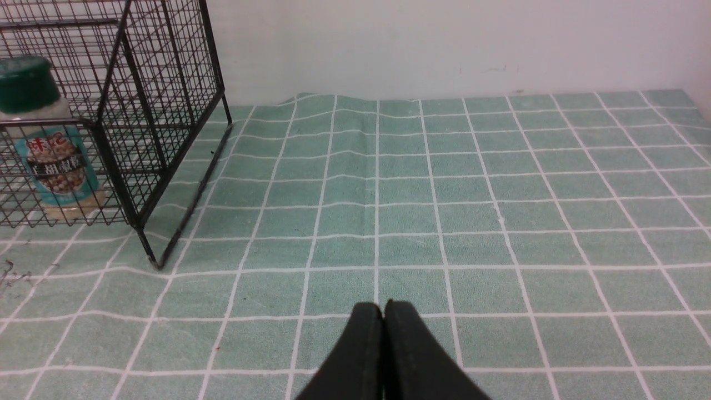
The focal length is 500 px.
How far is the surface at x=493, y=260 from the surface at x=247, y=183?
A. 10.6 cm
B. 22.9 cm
B
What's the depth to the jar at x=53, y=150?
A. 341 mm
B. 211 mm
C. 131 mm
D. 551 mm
A
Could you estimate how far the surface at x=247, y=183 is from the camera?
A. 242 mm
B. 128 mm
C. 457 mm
C
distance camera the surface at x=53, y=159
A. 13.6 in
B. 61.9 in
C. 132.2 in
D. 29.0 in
A
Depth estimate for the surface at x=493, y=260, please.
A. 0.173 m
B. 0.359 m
B
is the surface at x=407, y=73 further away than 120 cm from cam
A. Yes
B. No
B
